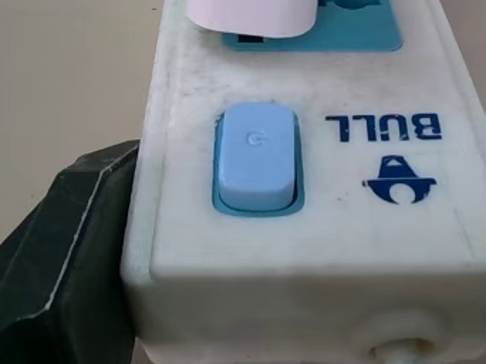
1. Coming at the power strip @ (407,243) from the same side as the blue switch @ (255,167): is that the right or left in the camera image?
left
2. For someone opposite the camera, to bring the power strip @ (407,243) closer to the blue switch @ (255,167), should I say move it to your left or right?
right
